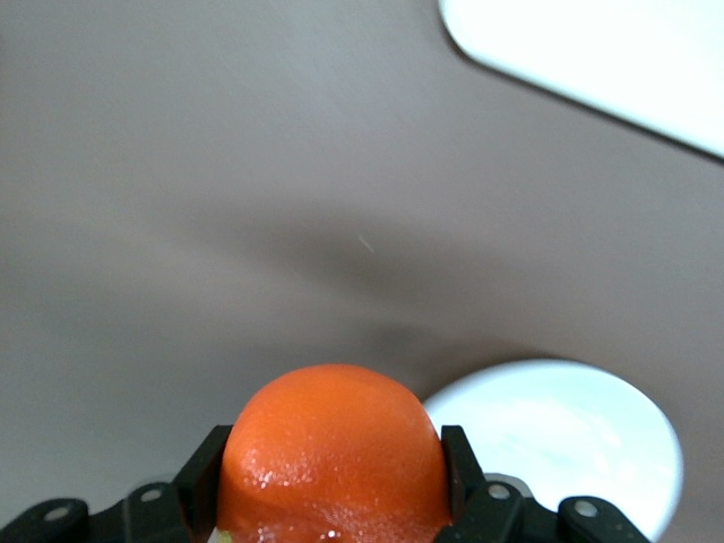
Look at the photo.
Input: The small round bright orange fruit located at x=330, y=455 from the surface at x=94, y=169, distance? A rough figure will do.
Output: approx. 0.25 meters
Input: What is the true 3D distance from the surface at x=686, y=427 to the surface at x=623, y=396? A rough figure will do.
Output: approx. 0.09 meters
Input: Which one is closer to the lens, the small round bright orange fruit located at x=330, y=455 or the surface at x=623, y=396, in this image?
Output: the small round bright orange fruit located at x=330, y=455
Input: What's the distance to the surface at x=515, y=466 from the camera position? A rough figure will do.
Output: approx. 0.35 meters
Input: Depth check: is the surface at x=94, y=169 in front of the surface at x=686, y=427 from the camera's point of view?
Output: yes
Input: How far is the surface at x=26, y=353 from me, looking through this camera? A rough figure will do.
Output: approx. 0.31 meters
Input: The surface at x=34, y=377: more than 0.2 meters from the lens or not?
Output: yes
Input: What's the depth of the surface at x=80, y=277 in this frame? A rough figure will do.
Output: approx. 0.29 meters
